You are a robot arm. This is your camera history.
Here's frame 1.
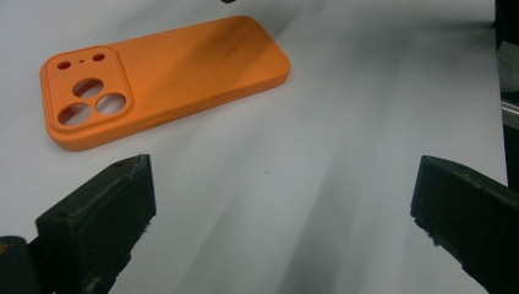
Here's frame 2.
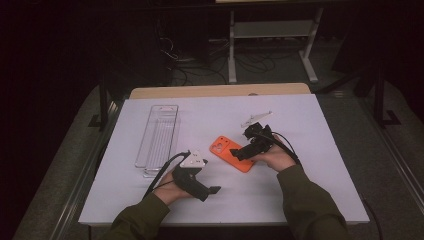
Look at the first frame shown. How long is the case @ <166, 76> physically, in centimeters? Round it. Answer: 15
